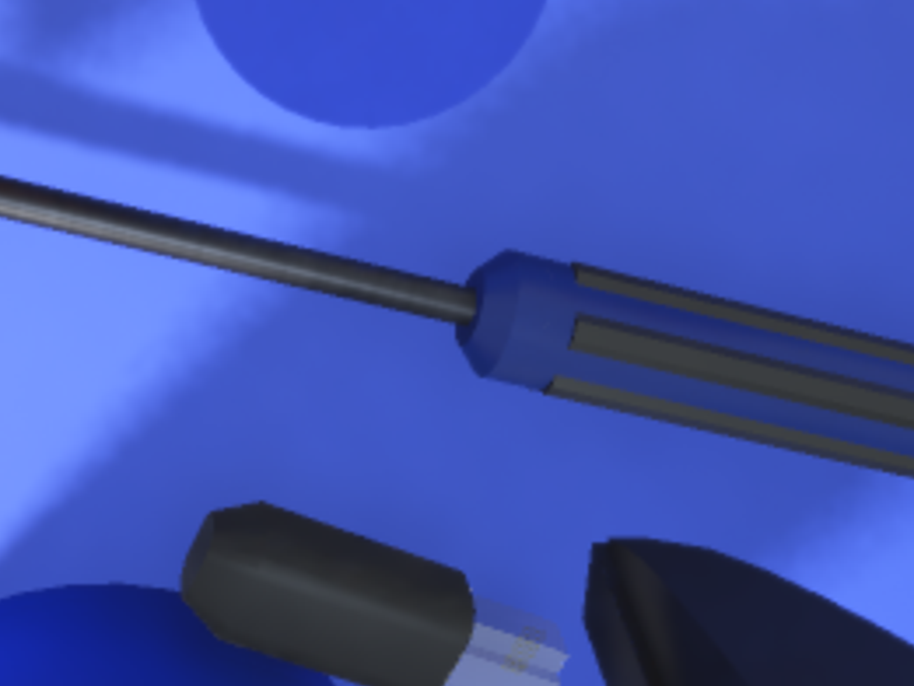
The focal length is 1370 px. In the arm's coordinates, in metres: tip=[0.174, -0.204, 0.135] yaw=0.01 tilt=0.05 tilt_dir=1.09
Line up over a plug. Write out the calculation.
Plug: at (365, 610)
Going straight down, the gripper lands at: (145, 359)
Offset right in the image ≈ 0.028 m
Offset up in the image ≈ -0.028 m
Image right, in the arm's axes = (cos(yaw), sin(yaw)) = (cos(0.01), sin(0.01)) = (1.000, 0.010)
Image up, in the arm's axes = (-sin(yaw), cos(yaw)) = (-0.010, 1.000)
Move = offset right × image right + offset up × image up = 0.028 × (1.000, 0.010) + (-0.028) × (-0.010, 1.000) = (0.028, -0.028) m
Goal = tip + move = (0.174, -0.204) + (0.028, -0.028) = (0.202, -0.232) m
Length of the move = √(0.028² + (-0.028)²) = 0.040 m
Already lined up (within 0.02 m)? 0.040 ≥ 0.02, so no
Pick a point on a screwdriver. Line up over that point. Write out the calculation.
Screwdriver: at (600, 337)
Going straight down, the gripper lands at: (145, 359)
Offset right in the image ≈ 0.052 m
Offset up in the image ≈ 0.009 m
Image right, in the arm's axes = (cos(yaw), sin(yaw)) = (cos(0.01), sin(0.01)) = (1.000, 0.010)
Image up, in the arm's axes = (-sin(yaw), cos(yaw)) = (-0.010, 1.000)
Move = offset right × image right + offset up × image up = 0.052 × (1.000, 0.010) + 0.009 × (-0.010, 1.000) = (0.052, 0.010) m
Goal = tip + move = (0.174, -0.204) + (0.052, 0.010) = (0.226, -0.194) m
Length of the move = √(0.052² + 0.010²) = 0.053 m
Already lined up (within 0.02 m)? 0.053 ≥ 0.02, so no
